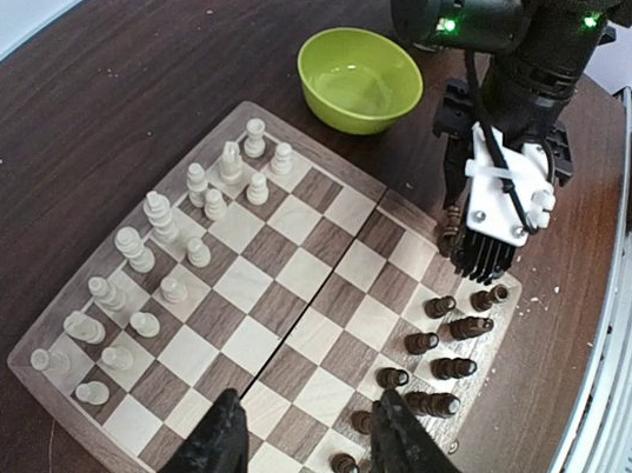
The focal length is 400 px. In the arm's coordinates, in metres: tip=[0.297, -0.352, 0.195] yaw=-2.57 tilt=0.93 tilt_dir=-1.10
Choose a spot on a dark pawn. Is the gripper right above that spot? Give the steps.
Dark pawn: pixel (438, 307)
Where the gripper would land: (278, 403)
Error right in the image ~ 0.107 m
Error up in the image ~ 0.062 m
Image right, in the arm's axes = (cos(yaw), sin(yaw)) = (cos(-2.57), sin(-2.57)) = (-0.841, -0.541)
Image up, in the arm's axes = (-sin(yaw), cos(yaw)) = (0.541, -0.841)
Move = error right * image right + error up * image up = 0.107 * (-0.841, -0.541) + 0.062 * (0.541, -0.841) = (-0.056, -0.110) m
New position = tip + move = (0.297, -0.352) + (-0.056, -0.110) = (0.241, -0.462) m
Length of the move = sqrt((-0.056)**2 + (-0.110)**2) = 0.123 m
Lined up (within 0.02 m)? 0.123 >= 0.02, so no
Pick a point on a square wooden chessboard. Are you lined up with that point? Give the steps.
Square wooden chessboard: pixel (317, 281)
Where the gripper would land: (278, 403)
Error right in the image ~ 0.025 m
Error up in the image ~ 0.084 m
Image right, in the arm's axes = (cos(yaw), sin(yaw)) = (cos(-2.57), sin(-2.57)) = (-0.841, -0.541)
Image up, in the arm's axes = (-sin(yaw), cos(yaw)) = (0.541, -0.841)
Move = error right * image right + error up * image up = 0.025 * (-0.841, -0.541) + 0.084 * (0.541, -0.841) = (0.024, -0.084) m
New position = tip + move = (0.297, -0.352) + (0.024, -0.084) = (0.321, -0.436) m
Length of the move = sqrt(0.024**2 + (-0.084)**2) = 0.087 m
Lined up (within 0.02 m)? 0.087 >= 0.02, so no
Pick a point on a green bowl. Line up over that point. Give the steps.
Green bowl: pixel (361, 84)
Where the gripper would land: (278, 403)
Error right in the image ~ 0.071 m
Error up in the image ~ 0.282 m
Image right, in the arm's axes = (cos(yaw), sin(yaw)) = (cos(-2.57), sin(-2.57)) = (-0.841, -0.541)
Image up, in the arm's axes = (-sin(yaw), cos(yaw)) = (0.541, -0.841)
Move = error right * image right + error up * image up = 0.071 * (-0.841, -0.541) + 0.282 * (0.541, -0.841) = (0.093, -0.276) m
New position = tip + move = (0.297, -0.352) + (0.093, -0.276) = (0.390, -0.628) m
Length of the move = sqrt(0.093**2 + (-0.276)**2) = 0.291 m
Lined up to begin with (within 0.02 m)? 0.291 >= 0.02, so no
